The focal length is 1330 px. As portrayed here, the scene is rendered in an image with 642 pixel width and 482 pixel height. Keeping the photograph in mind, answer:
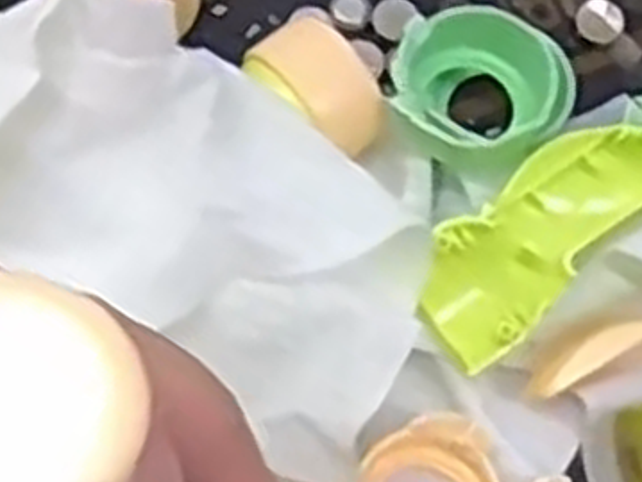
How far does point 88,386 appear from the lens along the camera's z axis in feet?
0.467

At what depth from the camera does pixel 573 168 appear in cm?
29.3

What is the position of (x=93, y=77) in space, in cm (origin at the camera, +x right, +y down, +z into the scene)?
(-4.4, -3.2, 25.4)

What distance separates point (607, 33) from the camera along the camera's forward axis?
32.7cm

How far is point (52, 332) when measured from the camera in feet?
0.478

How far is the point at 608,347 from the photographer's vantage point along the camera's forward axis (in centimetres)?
28.7

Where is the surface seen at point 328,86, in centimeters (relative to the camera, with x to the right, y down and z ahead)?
(0.2, -3.4, 28.8)

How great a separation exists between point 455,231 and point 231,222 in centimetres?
5.3

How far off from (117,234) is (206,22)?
80 millimetres

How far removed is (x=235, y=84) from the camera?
0.271 meters

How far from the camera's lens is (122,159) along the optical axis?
26.1cm

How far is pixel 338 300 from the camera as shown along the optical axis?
0.264 m

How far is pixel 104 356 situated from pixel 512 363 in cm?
16.5

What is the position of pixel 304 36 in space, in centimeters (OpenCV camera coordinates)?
(-0.4, -4.5, 29.3)

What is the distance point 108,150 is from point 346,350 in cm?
6.2

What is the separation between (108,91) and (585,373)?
11.7 centimetres

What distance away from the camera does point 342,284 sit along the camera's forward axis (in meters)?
0.264
